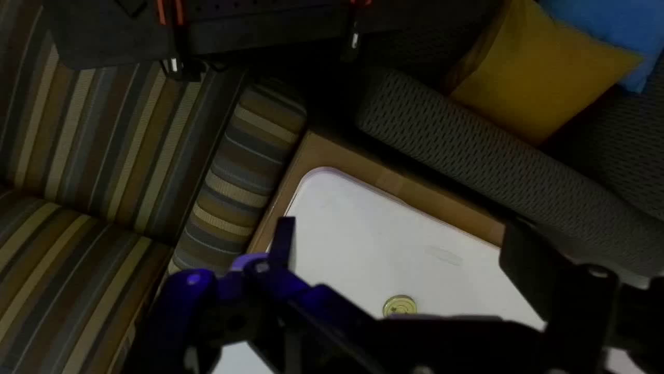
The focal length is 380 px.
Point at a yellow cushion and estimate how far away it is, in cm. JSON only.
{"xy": [536, 70], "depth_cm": 70.5}
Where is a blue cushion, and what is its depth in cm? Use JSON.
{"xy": [623, 22], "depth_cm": 67.4}
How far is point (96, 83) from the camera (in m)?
0.818
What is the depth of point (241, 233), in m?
0.745
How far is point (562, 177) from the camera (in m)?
0.755
